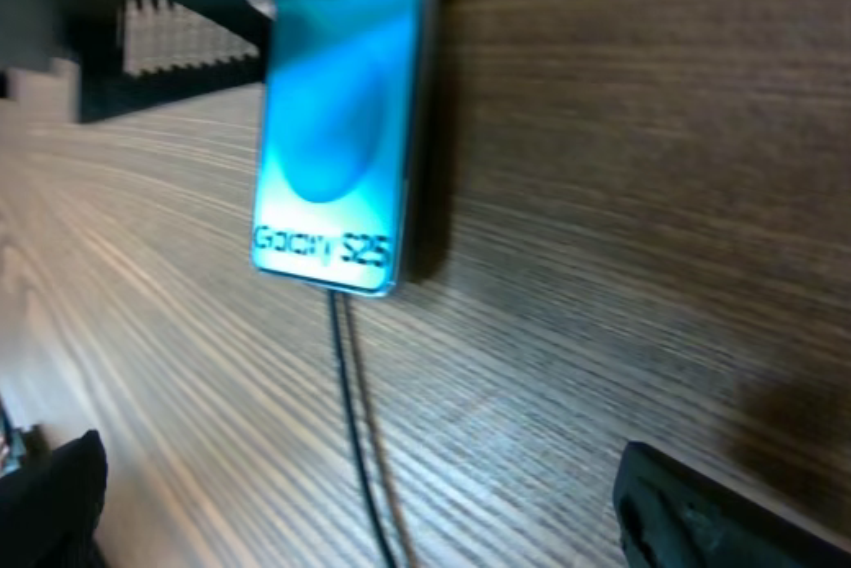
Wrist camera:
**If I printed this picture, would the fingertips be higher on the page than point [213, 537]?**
yes

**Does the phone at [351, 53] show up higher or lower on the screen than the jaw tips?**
higher

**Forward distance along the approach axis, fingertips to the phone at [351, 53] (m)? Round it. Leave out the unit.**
0.09

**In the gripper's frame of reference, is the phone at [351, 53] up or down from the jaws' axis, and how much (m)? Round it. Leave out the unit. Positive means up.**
0.07

